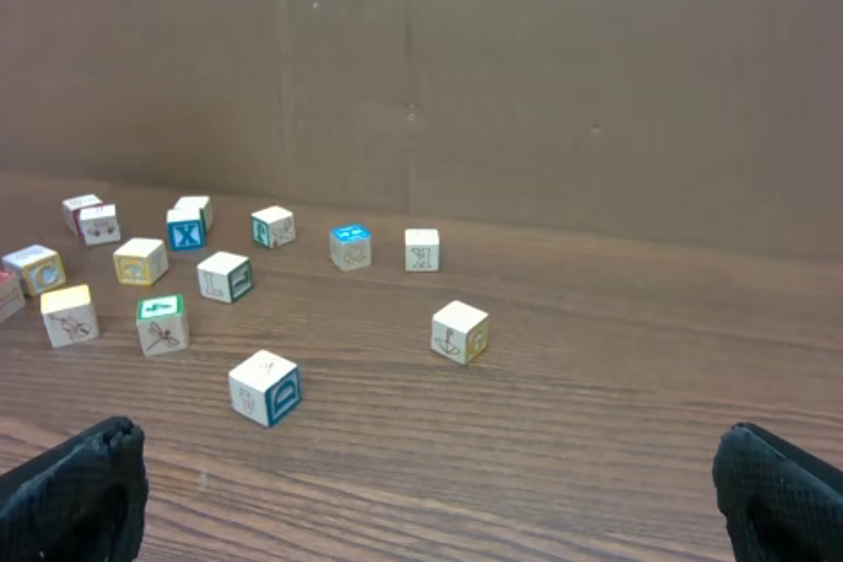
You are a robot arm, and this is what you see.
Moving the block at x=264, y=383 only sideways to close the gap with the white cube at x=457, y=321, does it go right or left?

Right

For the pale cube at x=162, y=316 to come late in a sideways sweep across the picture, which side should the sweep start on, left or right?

Right

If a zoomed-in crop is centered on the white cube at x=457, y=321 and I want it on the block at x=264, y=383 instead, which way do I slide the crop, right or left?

Left

